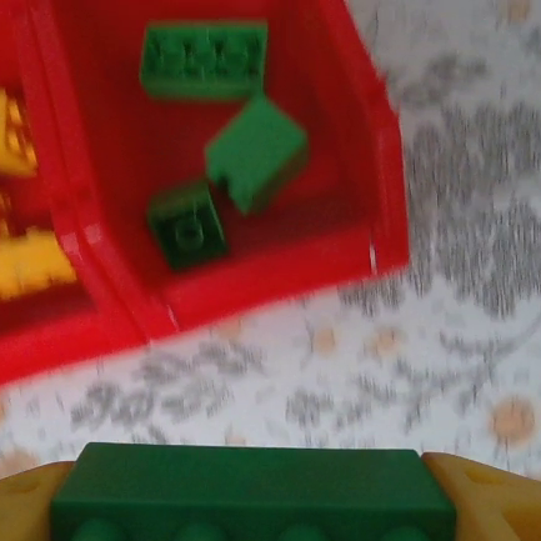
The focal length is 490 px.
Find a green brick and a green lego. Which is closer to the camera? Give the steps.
Green brick: at (154, 521), depth: about 7.3 cm
Green lego: at (211, 61), depth: about 24.7 cm
Compare the depths: 7.3 < 24.7
Answer: green brick
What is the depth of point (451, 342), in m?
0.231
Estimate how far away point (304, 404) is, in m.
0.238
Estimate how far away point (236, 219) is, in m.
0.251
